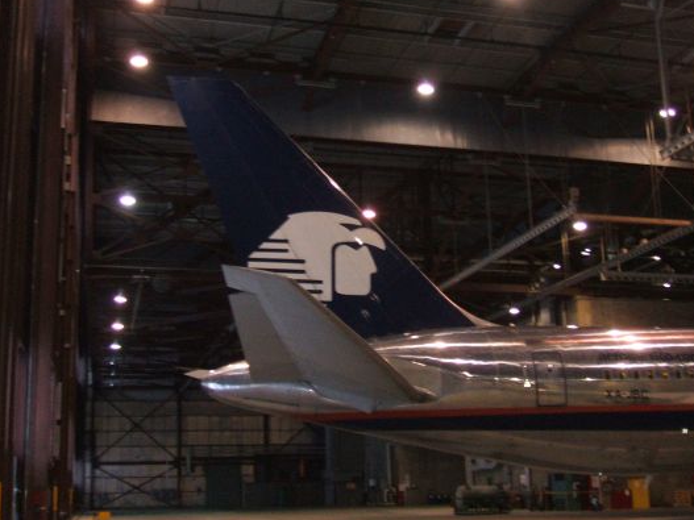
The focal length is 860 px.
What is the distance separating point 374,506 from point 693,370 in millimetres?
33486

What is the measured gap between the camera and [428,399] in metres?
15.5

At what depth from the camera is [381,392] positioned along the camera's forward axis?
45.6 ft

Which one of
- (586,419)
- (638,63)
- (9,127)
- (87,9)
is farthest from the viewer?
(638,63)

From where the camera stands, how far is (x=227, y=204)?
16194 mm

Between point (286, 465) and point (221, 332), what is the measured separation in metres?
20.6

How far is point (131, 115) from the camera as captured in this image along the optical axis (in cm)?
2267

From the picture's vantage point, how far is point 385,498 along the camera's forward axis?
49.4 meters

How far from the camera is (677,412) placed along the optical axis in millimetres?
17131

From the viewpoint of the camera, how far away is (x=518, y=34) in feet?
71.9

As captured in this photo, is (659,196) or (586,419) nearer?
(586,419)

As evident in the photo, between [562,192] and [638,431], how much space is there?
14.2m

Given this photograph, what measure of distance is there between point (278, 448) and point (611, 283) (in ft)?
117

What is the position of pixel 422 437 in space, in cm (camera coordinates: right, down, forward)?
(141, 333, 1593)

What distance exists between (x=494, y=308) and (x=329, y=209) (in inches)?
1128

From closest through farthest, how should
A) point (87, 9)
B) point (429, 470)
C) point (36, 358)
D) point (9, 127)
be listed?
1. point (9, 127)
2. point (36, 358)
3. point (87, 9)
4. point (429, 470)

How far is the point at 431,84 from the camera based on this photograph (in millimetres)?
23568

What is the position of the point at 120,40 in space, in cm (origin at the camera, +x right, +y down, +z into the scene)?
(-570, -553, 2173)

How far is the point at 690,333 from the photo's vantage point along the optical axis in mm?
18487

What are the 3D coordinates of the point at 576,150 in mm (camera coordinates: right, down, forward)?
(6804, -3243, 25424)

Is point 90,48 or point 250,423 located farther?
point 250,423

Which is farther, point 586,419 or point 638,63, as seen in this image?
point 638,63

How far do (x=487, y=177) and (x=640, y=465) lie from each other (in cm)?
1372
